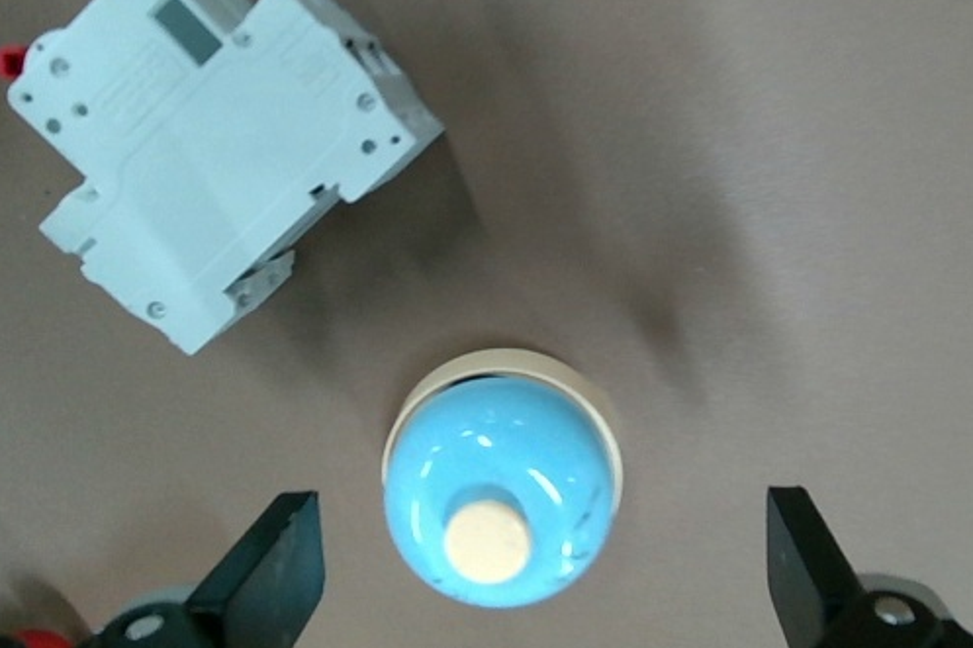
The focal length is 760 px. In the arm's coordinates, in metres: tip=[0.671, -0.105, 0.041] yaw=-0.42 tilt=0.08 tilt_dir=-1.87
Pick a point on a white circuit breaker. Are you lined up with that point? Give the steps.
White circuit breaker: pixel (218, 116)
Going straight down, the gripper lands at: (546, 471)
Error right in the image ≈ -0.067 m
Error up in the image ≈ 0.083 m
Image right, in the arm's axes = (cos(yaw), sin(yaw)) = (cos(-0.42), sin(-0.42)) = (0.913, -0.408)
Image up, in the arm's axes = (-sin(yaw), cos(yaw)) = (0.408, 0.913)
Move = error right × image right + error up × image up = -0.067 × (0.913, -0.408) + 0.083 × (0.408, 0.913) = (-0.027, 0.103) m
New position = tip + move = (0.671, -0.105) + (-0.027, 0.103) = (0.644, -0.002) m
Distance to move = √((-0.027)² + 0.103²) = 0.106 m
Lined up (within 0.02 m)? 0.106 ≥ 0.02, so no
